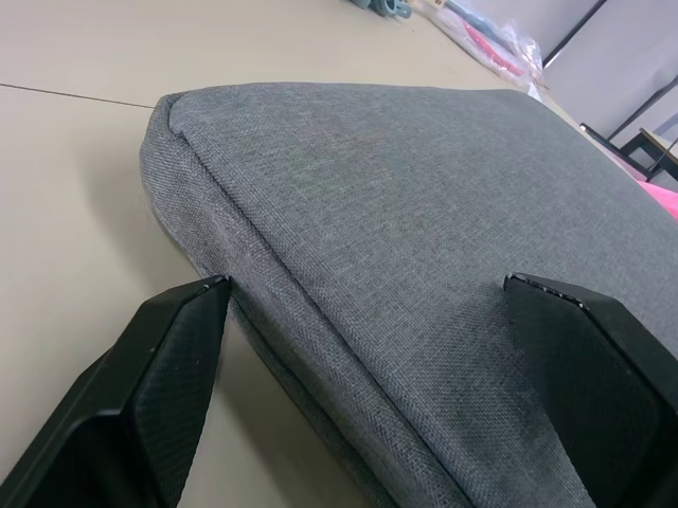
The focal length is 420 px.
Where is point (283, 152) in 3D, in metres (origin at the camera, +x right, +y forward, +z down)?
(-0.014, 0.104, -0.025)

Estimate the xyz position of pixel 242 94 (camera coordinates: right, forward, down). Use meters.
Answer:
(-0.027, 0.113, -0.043)

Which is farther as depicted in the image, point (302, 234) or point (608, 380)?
point (302, 234)

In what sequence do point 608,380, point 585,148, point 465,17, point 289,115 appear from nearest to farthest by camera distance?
point 608,380 → point 289,115 → point 585,148 → point 465,17

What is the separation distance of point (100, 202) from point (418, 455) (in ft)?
0.376

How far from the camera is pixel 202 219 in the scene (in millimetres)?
100

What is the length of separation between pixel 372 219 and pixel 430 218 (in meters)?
0.020

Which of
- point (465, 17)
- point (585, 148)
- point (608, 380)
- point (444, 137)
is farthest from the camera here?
point (465, 17)

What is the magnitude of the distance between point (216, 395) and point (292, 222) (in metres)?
0.048

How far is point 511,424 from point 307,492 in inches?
1.97

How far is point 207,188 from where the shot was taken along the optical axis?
9.6 centimetres

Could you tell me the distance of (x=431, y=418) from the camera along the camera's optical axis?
0.077 meters

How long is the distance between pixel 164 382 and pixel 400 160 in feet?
0.292

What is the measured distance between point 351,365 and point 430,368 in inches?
0.63

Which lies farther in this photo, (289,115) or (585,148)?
(585,148)

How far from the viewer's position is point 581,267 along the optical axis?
13.3 centimetres

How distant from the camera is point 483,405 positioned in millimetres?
84

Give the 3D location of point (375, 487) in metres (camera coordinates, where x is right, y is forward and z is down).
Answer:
(0.008, 0.091, 0.051)

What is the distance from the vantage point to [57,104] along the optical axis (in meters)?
0.144

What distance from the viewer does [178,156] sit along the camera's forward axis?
0.322 feet

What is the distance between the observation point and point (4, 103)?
134mm

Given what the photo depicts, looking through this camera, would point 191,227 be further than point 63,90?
No

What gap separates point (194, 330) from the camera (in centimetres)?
7.8
